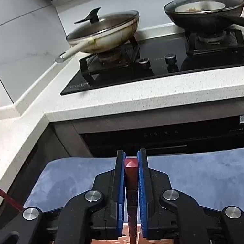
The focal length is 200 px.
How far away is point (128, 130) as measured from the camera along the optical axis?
2.188ft

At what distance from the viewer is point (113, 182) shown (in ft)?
0.302

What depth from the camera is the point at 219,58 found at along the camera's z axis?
0.587 meters

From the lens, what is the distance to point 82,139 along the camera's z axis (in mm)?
747

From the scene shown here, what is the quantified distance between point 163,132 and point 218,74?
0.255 metres

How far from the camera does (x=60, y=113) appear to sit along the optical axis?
0.659m

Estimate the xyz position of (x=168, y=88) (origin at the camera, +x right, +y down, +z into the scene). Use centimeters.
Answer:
(13.1, -9.6, 55.6)

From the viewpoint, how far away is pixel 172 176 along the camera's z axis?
0.396m

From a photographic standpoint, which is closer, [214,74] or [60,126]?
[214,74]

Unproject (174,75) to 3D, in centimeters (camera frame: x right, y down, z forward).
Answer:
(16.1, -14.1, 59.4)

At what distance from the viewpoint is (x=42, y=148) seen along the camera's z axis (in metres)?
0.656

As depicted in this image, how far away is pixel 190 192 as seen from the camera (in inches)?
13.87

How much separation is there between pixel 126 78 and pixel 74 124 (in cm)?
24.2

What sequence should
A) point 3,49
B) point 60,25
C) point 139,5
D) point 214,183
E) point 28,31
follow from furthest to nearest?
point 60,25 → point 139,5 → point 28,31 → point 3,49 → point 214,183

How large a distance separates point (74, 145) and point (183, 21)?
0.616m

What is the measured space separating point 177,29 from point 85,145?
0.707 metres

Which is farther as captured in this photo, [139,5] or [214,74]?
[139,5]

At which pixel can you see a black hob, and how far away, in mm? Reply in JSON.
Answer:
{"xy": [163, 64], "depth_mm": 667}
